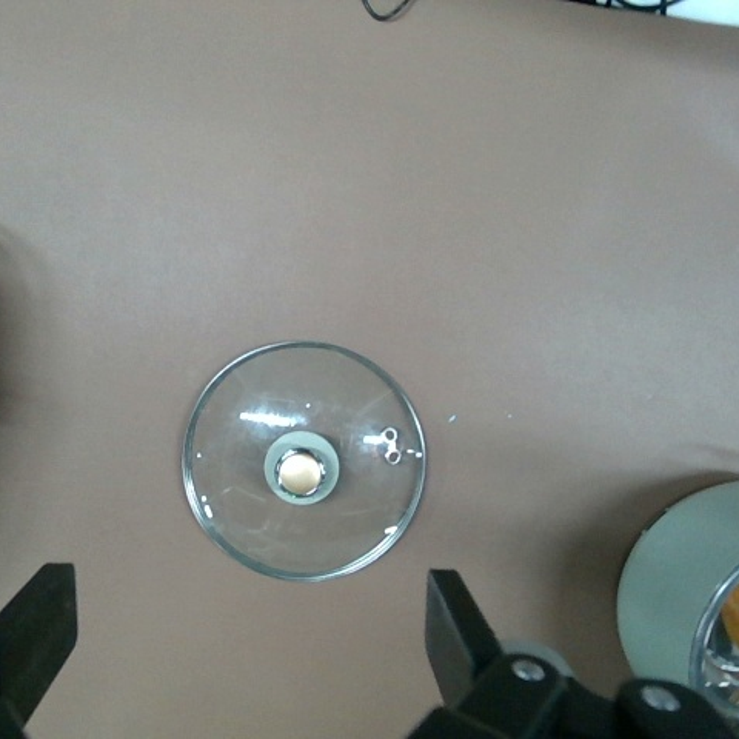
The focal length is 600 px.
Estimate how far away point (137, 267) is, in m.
0.598
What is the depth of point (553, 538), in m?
0.586
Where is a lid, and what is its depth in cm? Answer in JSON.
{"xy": [304, 454], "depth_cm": 53.9}
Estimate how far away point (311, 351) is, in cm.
59.0
